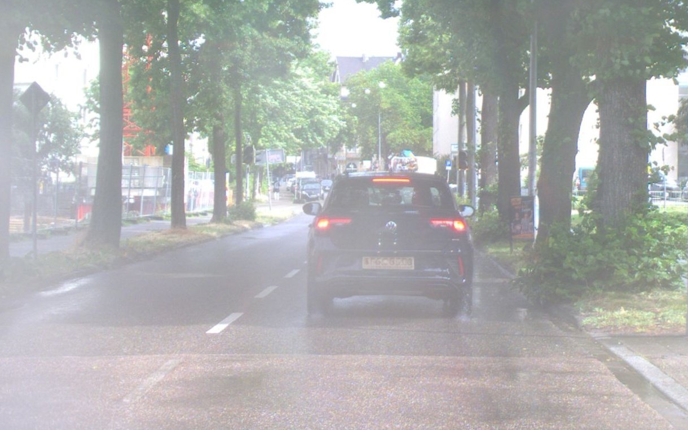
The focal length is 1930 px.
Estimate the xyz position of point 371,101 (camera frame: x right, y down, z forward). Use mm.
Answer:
(287, -1150, 19811)

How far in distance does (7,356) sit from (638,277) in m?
8.28

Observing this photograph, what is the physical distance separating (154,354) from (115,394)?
295cm

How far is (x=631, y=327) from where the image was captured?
718 inches

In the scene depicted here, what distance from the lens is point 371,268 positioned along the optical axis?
19824 mm

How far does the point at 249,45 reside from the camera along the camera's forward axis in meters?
63.0

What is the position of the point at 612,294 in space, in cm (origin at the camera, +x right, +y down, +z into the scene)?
(297, 87, 2131)

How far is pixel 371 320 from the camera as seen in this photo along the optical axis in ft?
64.2

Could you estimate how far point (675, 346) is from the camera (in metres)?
16.4

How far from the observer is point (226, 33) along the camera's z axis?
61.8m

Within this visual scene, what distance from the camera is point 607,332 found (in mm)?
18014

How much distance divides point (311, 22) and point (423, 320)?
46.0 meters

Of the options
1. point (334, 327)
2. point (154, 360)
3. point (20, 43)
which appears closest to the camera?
point (154, 360)

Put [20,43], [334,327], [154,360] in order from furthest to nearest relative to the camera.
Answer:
[20,43] > [334,327] > [154,360]

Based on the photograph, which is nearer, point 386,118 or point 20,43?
point 386,118

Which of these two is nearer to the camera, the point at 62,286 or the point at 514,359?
the point at 514,359

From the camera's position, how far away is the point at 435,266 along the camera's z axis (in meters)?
19.5

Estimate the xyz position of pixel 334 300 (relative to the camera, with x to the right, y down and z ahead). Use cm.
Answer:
(-10, 87, 1973)

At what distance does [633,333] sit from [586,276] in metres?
3.96

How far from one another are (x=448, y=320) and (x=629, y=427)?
889 cm

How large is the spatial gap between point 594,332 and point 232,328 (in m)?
3.43

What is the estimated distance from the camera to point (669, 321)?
18526 millimetres

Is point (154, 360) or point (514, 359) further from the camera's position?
point (514, 359)
